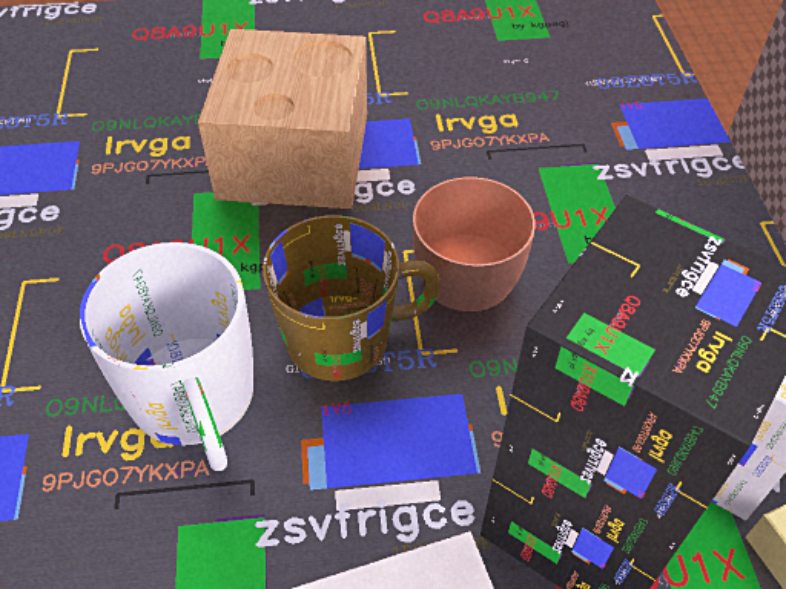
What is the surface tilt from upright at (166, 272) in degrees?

About 1°

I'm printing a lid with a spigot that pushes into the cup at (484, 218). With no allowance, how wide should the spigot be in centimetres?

About 8 centimetres

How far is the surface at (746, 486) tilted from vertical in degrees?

About 0°

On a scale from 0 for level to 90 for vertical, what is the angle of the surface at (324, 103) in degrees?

About 0°

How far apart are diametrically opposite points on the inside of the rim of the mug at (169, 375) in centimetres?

About 9 centimetres

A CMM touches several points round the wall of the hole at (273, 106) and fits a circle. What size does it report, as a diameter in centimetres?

About 3 centimetres

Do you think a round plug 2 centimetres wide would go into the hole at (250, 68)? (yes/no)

Yes

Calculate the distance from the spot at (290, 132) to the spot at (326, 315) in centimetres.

About 13 centimetres

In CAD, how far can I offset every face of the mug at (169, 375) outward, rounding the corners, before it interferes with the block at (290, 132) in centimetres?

About 13 centimetres

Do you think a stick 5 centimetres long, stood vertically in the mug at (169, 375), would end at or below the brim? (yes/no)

Yes

